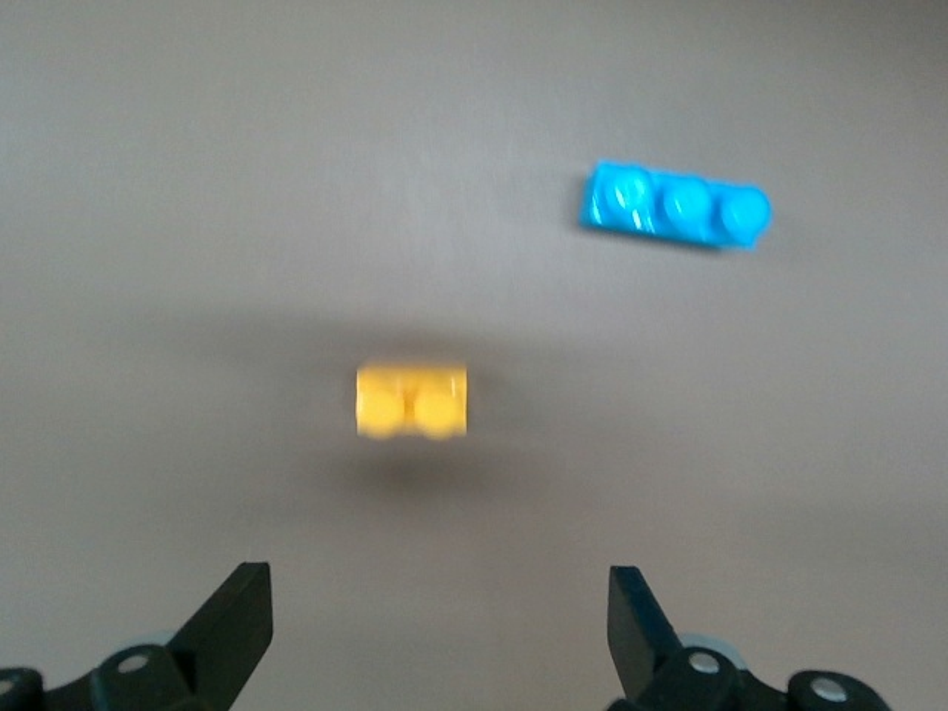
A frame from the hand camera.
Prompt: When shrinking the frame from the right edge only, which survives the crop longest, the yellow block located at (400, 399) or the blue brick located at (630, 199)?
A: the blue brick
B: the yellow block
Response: B

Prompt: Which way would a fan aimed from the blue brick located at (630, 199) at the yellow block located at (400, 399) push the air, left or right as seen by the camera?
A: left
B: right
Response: A

